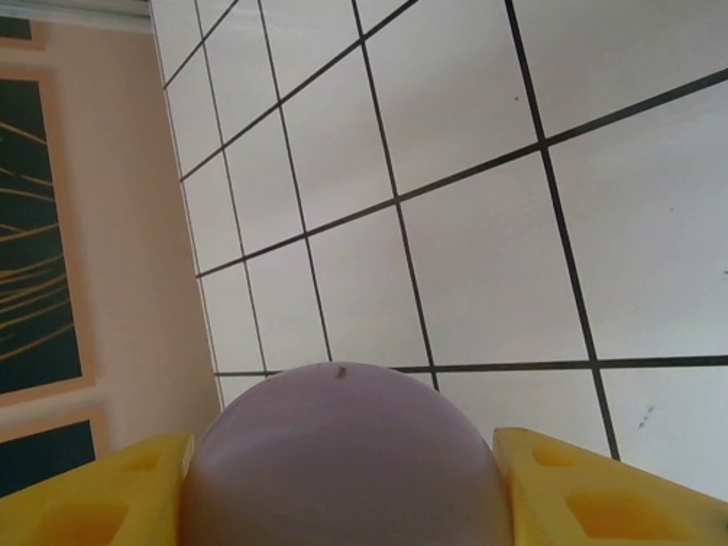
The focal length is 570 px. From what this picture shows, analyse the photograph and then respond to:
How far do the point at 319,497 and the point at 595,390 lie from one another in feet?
0.693

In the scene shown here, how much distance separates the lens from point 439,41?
29.7 cm

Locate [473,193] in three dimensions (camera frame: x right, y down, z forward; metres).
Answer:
(0.056, -0.041, 0.294)

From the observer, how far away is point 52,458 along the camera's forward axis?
1.741ft

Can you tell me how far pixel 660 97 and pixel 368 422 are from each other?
19.9 centimetres

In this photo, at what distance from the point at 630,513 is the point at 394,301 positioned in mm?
279

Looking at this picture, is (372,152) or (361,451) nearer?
(361,451)

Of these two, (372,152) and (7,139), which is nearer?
(372,152)

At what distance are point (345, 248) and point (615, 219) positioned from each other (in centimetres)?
18.3

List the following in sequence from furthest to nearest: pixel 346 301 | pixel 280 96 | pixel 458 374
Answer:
pixel 280 96 → pixel 346 301 → pixel 458 374

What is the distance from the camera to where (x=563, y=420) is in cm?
27.3

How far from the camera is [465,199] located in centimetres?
29.9

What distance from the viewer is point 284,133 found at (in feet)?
1.377

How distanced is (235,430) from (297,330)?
0.359 m

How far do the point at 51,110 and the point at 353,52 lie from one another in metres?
0.390

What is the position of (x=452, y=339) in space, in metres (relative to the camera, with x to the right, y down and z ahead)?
(0.048, 0.036, 0.320)

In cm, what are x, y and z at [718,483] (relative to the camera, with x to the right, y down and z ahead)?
(13.4, 7.9, 22.5)

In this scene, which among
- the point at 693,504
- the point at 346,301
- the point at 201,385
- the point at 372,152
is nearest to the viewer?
the point at 693,504

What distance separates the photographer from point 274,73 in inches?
16.47

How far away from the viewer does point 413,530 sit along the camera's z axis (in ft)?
0.255

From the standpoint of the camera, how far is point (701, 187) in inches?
8.45

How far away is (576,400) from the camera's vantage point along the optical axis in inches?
10.47

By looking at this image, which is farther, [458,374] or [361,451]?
[458,374]
